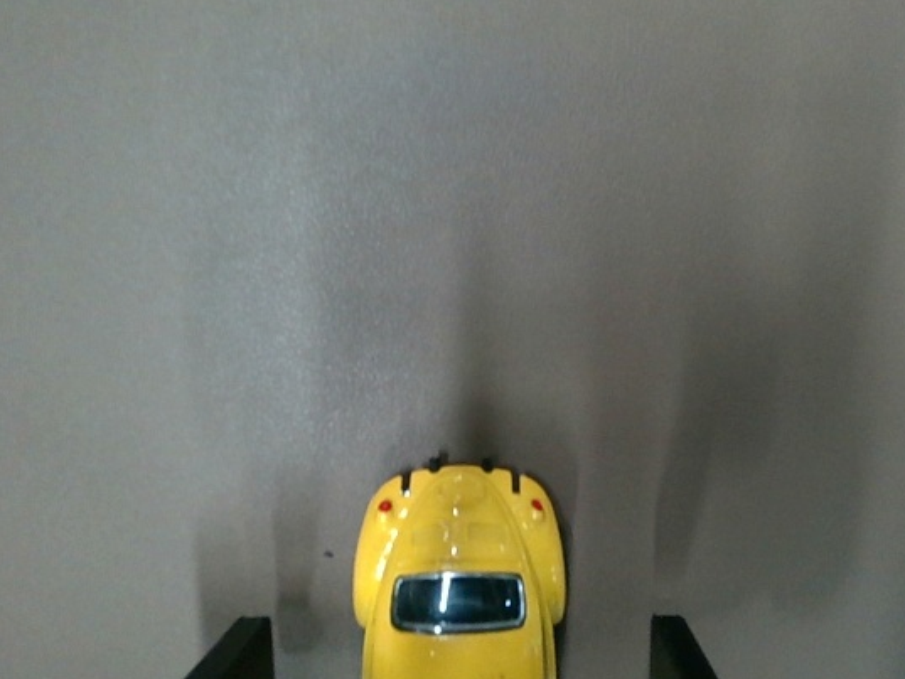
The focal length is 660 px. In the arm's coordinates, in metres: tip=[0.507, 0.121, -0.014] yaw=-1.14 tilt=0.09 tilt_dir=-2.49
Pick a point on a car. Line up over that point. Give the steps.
Car: at (457, 622)
Spot straight below the gripper: (463, 629)
Offset right in the image ≈ 0.001 m
Offset up in the image ≈ 0.025 m
Image right, in the arm's axes = (cos(yaw), sin(yaw)) = (cos(-1.14), sin(-1.14)) = (0.418, -0.909)
Image up, in the arm's axes = (-sin(yaw), cos(yaw)) = (0.909, 0.418)
Move = offset right * image right + offset up * image up = 0.001 * (0.418, -0.909) + 0.025 * (0.909, 0.418) = (0.023, 0.010) m
Goal = tip + move = (0.507, 0.121) + (0.023, 0.010) = (0.530, 0.131) m
Distance to move = sqrt(0.023^2 + 0.010^2) = 0.025 m
Already lined up (within 0.02 m)? 0.025 >= 0.02, so no
